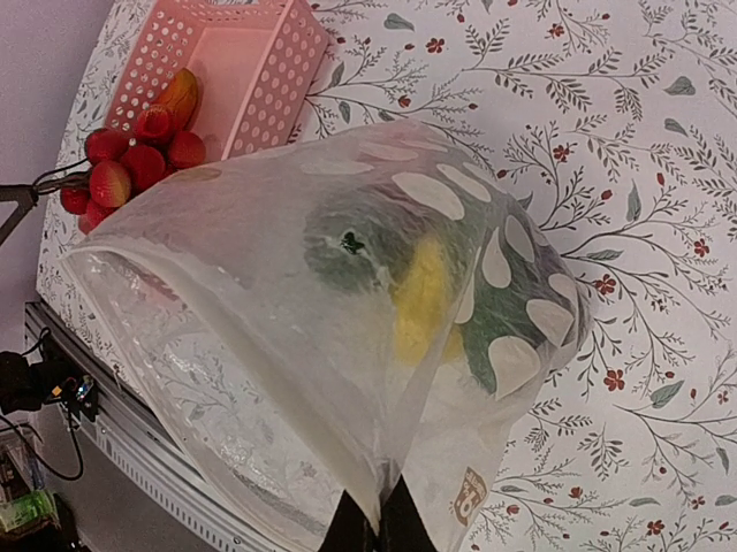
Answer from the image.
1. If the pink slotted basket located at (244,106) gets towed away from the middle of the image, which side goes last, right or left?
right
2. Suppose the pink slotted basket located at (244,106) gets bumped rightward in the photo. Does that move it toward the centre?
yes
